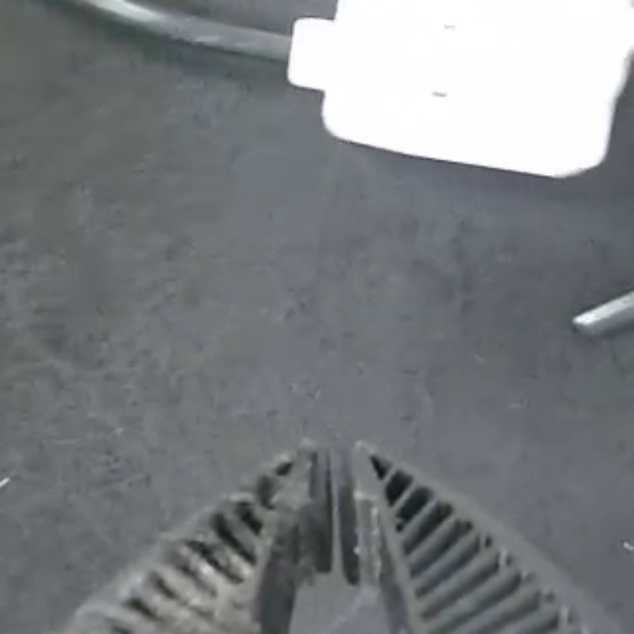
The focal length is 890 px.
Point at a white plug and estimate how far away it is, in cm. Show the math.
Pixel: (445, 68)
Endpoints: (289, 67), (624, 76)
Apparent size = √((624 − 289)² + (76 − 67)²) = 335 px
True size ≈ 6.5 cm
Distance = focal length × true size / apparent size = 890 × 6.5 / 335 = 17.3 cm
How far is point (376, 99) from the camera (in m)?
0.17
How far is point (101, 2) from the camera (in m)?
0.17
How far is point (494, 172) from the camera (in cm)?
17.9
